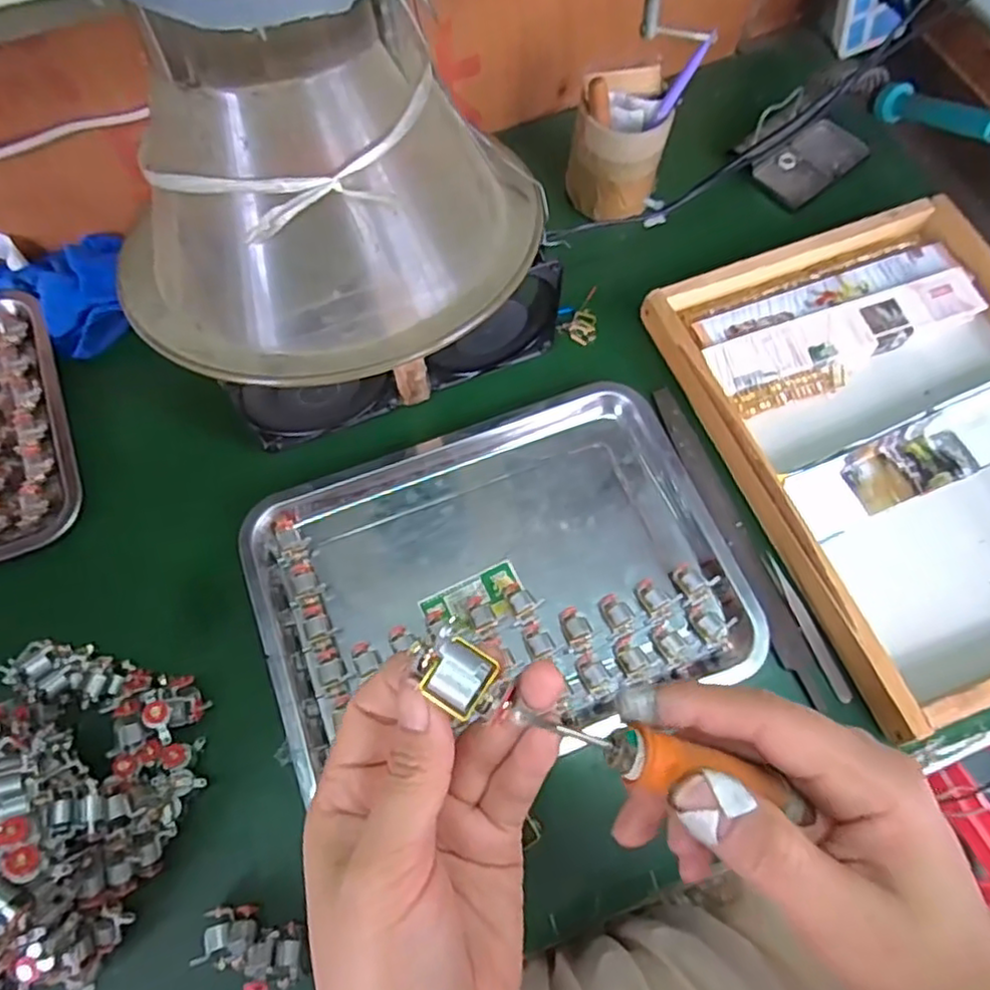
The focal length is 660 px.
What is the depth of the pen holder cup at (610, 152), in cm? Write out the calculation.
Edge pixels: (636, 67), (603, 222)
True size ≈ 14.5 cm
Size in the image = √((636 − 603)² + (222 − 67)²) = 158 px
Distance = focal length × true size ÷ size in the image = 660 × 14.5 ÷ 158 = 60.6 cm
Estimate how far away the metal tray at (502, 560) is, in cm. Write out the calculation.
Edge pixels: (270, 678), (715, 522)
True size ≈ 36.8 cm
Size in the image = √((715 − 270)² + (678 − 522)²) = 472 px
Distance = focal length × true size ÷ size in the image = 660 × 36.8 ÷ 472 = 51.5 cm
